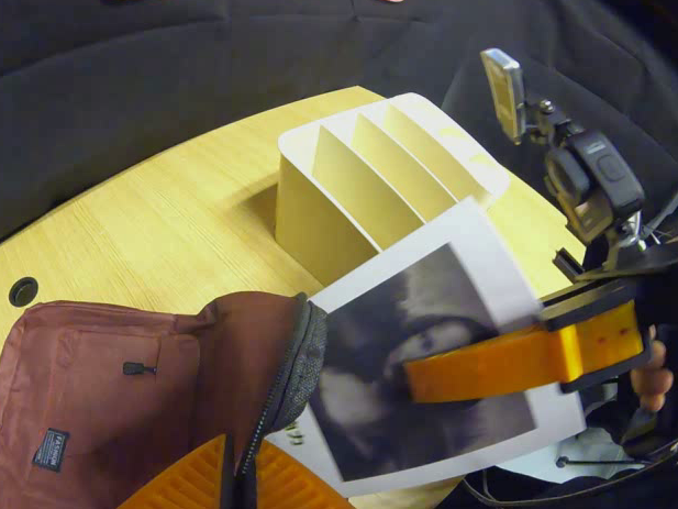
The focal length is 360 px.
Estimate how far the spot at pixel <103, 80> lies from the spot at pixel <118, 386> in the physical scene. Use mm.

463 mm

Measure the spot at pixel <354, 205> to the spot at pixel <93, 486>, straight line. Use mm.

507 mm

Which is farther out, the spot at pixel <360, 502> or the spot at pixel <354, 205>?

the spot at pixel <354, 205>

